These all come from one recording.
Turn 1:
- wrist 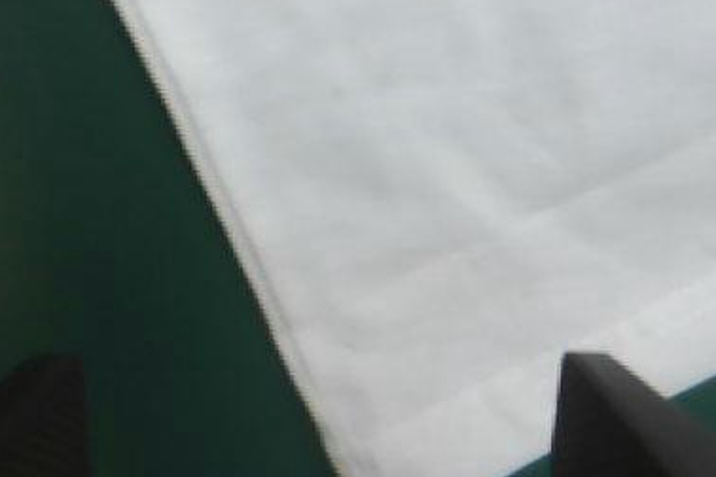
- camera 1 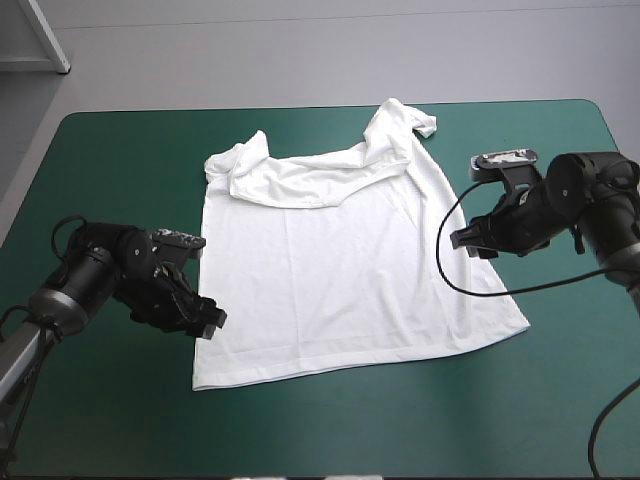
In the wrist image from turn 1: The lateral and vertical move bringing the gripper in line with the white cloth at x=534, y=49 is 45 mm to the right and 26 mm up.
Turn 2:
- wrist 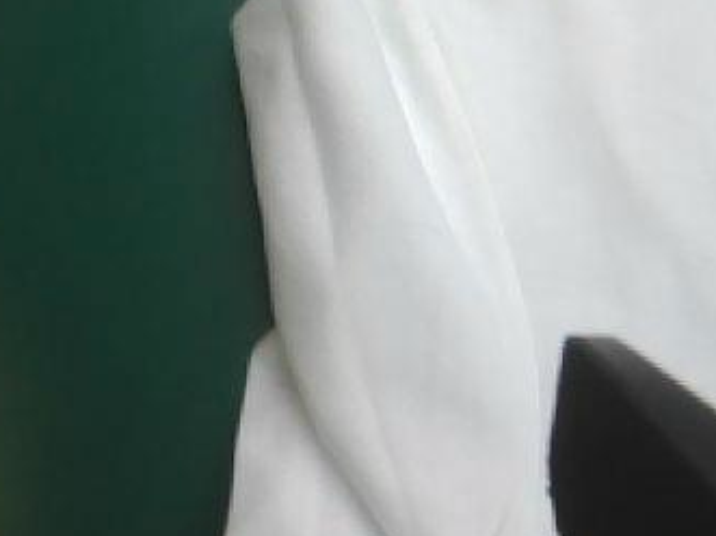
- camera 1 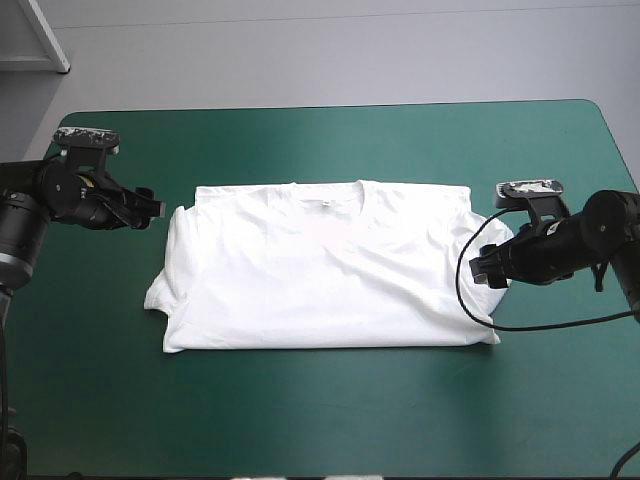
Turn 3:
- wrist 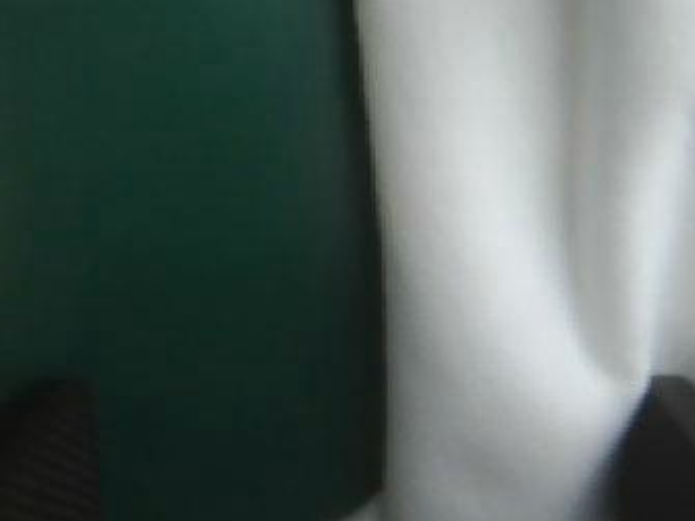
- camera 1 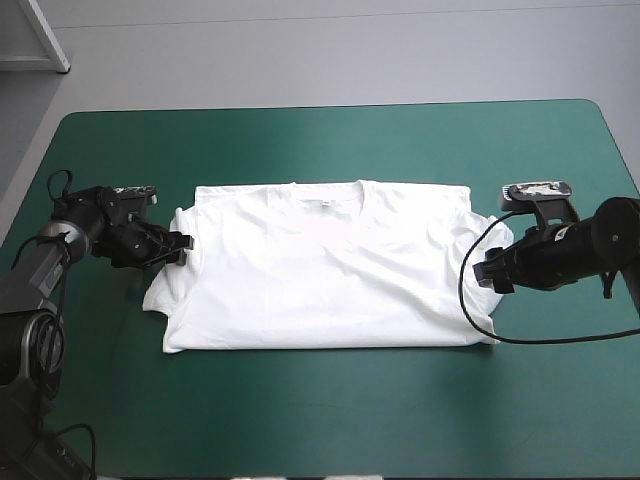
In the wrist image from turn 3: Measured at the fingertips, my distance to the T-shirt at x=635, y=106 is 50 mm.
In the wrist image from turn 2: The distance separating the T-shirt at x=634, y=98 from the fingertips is 235 mm.
